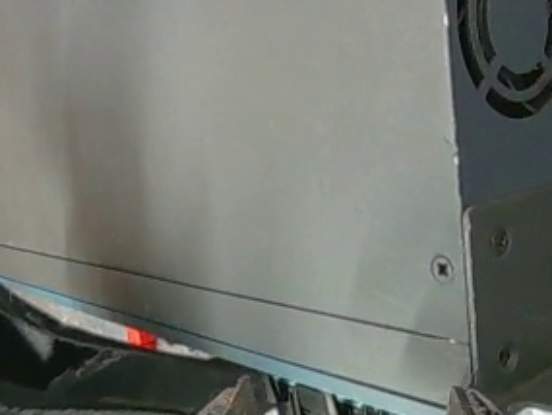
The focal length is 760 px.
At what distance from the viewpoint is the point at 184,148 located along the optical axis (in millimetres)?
211

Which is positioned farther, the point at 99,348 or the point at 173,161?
the point at 99,348

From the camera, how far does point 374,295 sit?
0.162 metres

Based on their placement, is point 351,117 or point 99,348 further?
point 99,348

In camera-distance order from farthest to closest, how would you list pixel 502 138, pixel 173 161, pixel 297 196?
pixel 173 161, pixel 297 196, pixel 502 138

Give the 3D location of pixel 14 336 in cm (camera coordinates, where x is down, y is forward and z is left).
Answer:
(4.2, 24.9, 8.3)

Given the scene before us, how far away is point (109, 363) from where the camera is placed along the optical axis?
243mm

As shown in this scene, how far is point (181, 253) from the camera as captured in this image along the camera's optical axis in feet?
0.737

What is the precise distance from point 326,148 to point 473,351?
0.178 ft

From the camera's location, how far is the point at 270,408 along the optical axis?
222 millimetres

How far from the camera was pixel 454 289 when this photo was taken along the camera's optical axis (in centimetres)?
14.3

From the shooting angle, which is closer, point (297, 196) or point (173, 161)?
point (297, 196)

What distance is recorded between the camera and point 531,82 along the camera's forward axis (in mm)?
151

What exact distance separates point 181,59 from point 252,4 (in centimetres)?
3.4

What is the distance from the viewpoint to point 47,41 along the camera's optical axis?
0.879 feet

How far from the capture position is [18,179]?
31.6 centimetres

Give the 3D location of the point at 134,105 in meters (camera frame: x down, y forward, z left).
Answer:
(-0.029, 0.229, 0.040)

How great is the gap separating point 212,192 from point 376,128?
0.065 metres

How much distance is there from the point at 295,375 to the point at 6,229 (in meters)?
0.193

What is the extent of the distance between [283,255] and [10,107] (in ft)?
0.544

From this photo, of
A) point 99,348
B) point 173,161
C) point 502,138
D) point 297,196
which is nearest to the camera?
point 502,138

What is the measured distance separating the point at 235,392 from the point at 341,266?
40mm

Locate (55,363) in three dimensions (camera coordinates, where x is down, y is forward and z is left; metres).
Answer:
(0.050, 0.245, 0.070)
